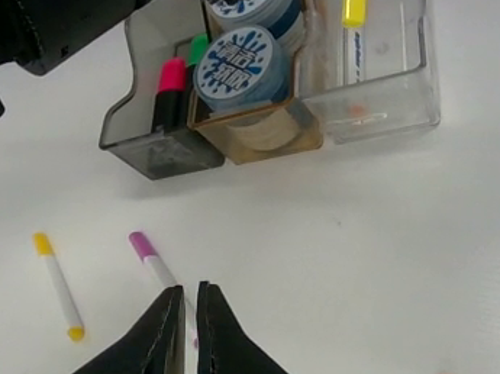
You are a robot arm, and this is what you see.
> Determine how far the end effector tips are from the amber bin seen at (258, 139).
27.4 centimetres
> Report fingertip-to-dark grey bin seen at (167, 152) range.
30.2 centimetres
